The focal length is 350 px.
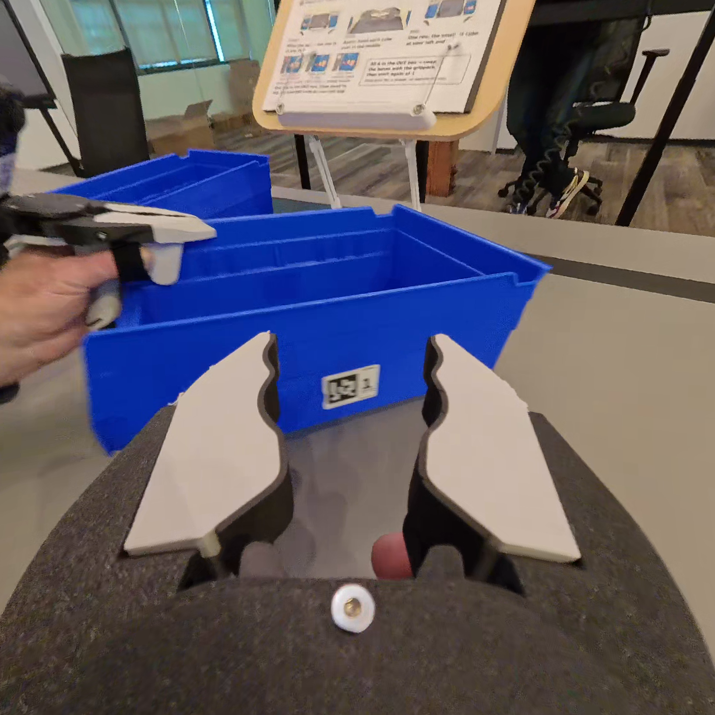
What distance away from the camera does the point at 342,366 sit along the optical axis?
228mm

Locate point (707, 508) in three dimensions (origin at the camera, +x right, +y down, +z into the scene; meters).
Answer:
(0.225, 0.098, 0.230)

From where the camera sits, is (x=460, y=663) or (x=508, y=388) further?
(x=508, y=388)

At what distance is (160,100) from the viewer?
4.562 metres

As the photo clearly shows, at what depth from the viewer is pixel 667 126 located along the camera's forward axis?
57.47 inches

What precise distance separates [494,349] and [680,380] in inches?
6.95

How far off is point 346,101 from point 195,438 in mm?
492

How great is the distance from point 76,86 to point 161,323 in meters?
1.772

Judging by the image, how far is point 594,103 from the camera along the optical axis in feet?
7.717

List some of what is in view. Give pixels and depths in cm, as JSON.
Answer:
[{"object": "small black-and-white tag", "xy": [351, 385], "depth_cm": 24.3}, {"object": "dark strip", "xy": [658, 282], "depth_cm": 43.1}, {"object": "instruction board", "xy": [385, 36], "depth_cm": 43.4}]

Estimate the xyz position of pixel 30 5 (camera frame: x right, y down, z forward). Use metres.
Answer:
(-3.241, -3.472, 3.507)

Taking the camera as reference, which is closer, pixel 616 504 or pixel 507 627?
pixel 507 627

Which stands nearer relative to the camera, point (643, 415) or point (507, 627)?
point (507, 627)

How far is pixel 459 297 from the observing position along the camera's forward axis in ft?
0.753

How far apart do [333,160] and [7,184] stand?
4.028 meters

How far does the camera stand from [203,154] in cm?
67.8

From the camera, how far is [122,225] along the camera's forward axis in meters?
0.278

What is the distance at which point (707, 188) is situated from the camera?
8.493ft
